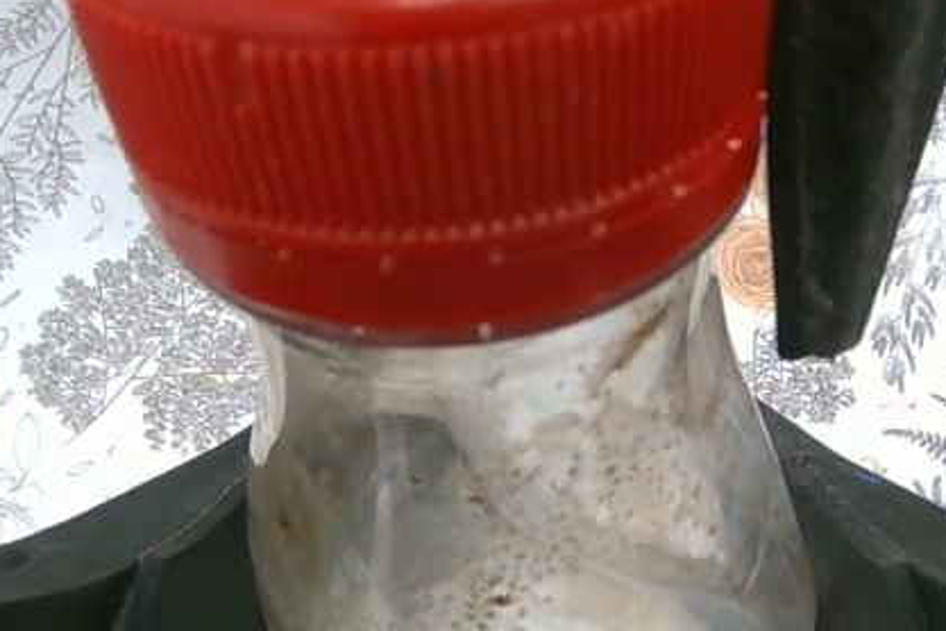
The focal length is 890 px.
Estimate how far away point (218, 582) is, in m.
0.084
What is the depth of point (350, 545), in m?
0.078
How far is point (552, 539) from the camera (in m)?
0.075
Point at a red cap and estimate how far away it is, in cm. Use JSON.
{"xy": [427, 14], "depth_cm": 3.8}
